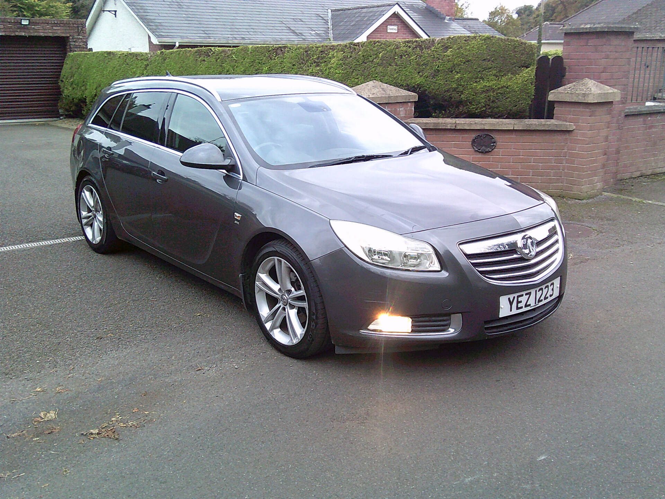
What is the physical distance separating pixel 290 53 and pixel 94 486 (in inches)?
422

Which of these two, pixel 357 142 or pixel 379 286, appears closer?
pixel 379 286

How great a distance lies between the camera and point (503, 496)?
8.93 ft

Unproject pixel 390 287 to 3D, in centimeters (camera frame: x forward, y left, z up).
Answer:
(352, -31, -20)

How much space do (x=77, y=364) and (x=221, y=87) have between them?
7.46 ft

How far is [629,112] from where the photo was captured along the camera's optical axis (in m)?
9.24

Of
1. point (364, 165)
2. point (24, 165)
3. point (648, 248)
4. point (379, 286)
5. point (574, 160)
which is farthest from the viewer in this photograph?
point (24, 165)

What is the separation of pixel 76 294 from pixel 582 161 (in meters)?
6.35

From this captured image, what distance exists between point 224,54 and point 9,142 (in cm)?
581

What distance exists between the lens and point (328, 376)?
3805mm

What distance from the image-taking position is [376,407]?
11.3 ft

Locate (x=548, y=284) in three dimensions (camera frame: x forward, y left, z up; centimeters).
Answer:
(393, -129, -21)

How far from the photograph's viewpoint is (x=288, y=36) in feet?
99.5

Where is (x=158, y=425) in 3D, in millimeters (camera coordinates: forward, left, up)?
(3305, 874, -885)

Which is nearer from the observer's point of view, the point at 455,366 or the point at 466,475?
the point at 466,475

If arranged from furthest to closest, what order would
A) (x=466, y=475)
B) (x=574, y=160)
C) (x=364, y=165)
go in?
1. (x=574, y=160)
2. (x=364, y=165)
3. (x=466, y=475)

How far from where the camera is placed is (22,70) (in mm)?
21219

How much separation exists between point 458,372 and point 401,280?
28.6 inches

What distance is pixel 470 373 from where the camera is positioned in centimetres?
381

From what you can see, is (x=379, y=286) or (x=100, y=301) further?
(x=100, y=301)

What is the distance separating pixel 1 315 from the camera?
476 cm

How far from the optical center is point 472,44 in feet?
30.0

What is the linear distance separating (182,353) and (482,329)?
185 centimetres
